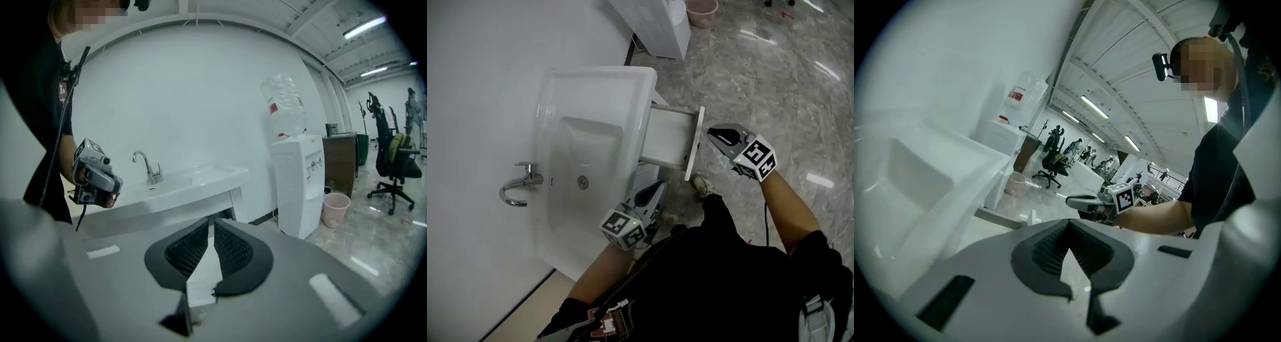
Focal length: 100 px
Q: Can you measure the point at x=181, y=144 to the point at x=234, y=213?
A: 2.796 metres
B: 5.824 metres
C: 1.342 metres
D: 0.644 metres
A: D
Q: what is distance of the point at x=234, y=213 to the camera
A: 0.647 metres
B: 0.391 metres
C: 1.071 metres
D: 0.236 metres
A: B
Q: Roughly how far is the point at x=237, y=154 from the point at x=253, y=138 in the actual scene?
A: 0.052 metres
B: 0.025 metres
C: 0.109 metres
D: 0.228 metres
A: D
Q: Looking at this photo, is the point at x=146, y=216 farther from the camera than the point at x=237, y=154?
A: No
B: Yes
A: A
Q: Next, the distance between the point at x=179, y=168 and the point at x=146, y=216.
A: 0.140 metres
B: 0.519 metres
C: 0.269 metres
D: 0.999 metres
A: B
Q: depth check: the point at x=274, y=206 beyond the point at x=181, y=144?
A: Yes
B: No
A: A
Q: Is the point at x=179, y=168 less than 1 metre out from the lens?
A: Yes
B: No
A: A
